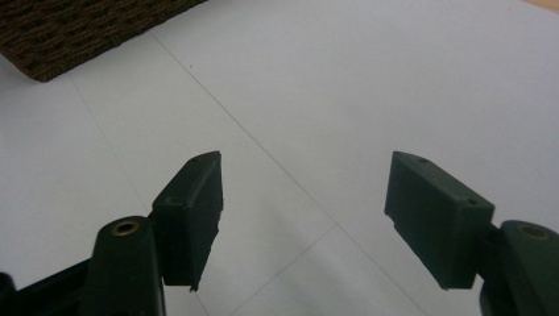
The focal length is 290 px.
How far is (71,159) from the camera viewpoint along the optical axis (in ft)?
0.743

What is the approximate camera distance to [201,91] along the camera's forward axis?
25.4 cm

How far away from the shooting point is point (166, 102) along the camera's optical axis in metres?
0.251

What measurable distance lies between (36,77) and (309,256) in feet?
0.984

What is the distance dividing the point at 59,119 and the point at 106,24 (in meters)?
0.104

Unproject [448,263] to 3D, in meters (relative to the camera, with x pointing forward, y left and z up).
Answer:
(0.073, -0.043, -0.027)

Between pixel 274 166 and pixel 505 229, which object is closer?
pixel 505 229

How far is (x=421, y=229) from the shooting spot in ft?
0.274

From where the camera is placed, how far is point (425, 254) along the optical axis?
82 millimetres

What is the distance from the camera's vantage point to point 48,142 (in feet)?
0.780

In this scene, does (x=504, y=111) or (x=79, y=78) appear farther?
(x=79, y=78)

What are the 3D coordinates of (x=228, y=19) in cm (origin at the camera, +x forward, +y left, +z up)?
(30.7, 5.4, 14.9)

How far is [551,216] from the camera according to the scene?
0.172 meters

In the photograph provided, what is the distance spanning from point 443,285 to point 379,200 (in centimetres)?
11.5

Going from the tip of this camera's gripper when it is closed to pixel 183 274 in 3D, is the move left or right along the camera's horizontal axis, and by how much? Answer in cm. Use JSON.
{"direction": "left", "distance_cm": 3.3}

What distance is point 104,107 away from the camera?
254 millimetres

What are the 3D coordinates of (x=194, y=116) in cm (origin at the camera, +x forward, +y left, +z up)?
(23.9, 7.0, 3.4)

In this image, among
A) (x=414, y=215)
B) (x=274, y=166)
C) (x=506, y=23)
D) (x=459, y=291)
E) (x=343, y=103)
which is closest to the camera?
(x=414, y=215)

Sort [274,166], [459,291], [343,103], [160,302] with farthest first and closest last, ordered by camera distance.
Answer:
1. [343,103]
2. [274,166]
3. [459,291]
4. [160,302]

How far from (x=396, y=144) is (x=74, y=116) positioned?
271mm

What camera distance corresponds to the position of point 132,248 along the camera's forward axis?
0.061 meters

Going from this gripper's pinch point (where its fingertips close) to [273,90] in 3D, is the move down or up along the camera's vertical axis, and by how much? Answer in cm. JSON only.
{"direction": "up", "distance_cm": 6.5}

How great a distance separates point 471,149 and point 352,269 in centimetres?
12.2

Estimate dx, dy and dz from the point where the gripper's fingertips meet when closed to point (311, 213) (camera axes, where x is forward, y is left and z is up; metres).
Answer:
(0.074, -0.013, -0.030)

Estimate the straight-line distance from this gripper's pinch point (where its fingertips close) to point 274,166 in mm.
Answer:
96

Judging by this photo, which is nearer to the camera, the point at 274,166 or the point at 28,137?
the point at 274,166

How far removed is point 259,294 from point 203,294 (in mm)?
32
